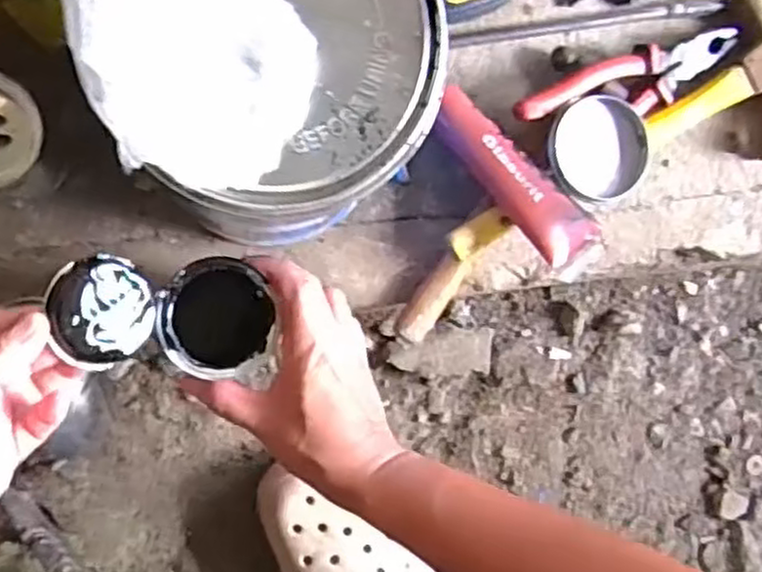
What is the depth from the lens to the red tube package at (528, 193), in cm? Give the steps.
Opposite edges: (442, 98), (590, 261)
True size across the line of sight: about 15.8 cm
Apparent size = sqrt((590 - 442)^2 + (261 - 98)^2) = 220 px
Focal length: about 740 px
Depth = focal length * true size / apparent size = 740 * 15.8 / 220 = 53.1 cm
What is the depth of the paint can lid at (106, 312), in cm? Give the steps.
Opposite edges: (99, 253), (99, 372)
True size across the line of sight: about 6.5 cm
Apparent size = 372 - 253 = 119 px
Depth = focal length * true size / apparent size = 740 * 6.5 / 119 = 40.4 cm
